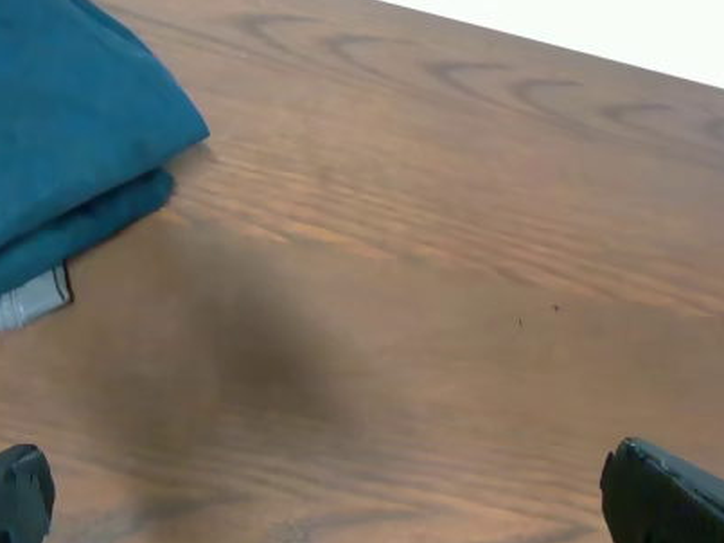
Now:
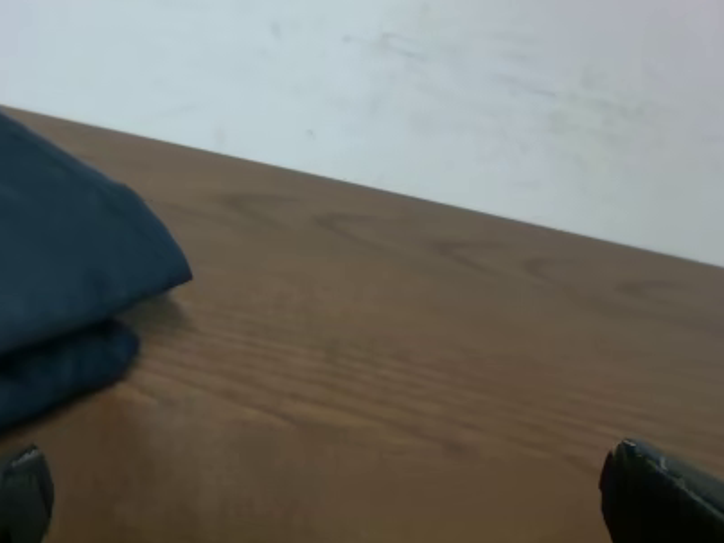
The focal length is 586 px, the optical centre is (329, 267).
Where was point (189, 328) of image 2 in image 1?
[211, 159]
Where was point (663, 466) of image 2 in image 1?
on the gripper
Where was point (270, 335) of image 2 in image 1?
[275, 165]
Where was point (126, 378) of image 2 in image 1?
[166, 203]
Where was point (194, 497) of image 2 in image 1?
[219, 292]
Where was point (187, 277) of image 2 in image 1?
[205, 135]
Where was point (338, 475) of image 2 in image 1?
[320, 278]
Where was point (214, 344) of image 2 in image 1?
[231, 174]
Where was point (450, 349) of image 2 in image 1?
[423, 176]
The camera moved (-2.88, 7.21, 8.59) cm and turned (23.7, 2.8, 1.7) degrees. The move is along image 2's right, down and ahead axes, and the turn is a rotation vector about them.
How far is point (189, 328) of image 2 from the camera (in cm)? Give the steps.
Same point in image 1: (211, 159)
Lens distortion: small
With the camera's turn undone = (211, 159) rotated by (-23.7, -2.8, -1.7) degrees = (179, 409)
Shift in y = 409 − 328 = 81 px
Pixels from centre = 409 − 267 = 142 px
Depth = (focal length × move down − pixels from centre × move ahead) ÷ shift = (586 × 7.21 − 142 × 8.59) ÷ 81 = (4225.06 − 1219.78) ÷ 81 = 3005.28 ÷ 81 = 37.1 cm
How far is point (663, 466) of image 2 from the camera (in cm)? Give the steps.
Same point in image 1: it moves with the camera, so can't triangulate
Estimated depth ≈ 8.3 cm
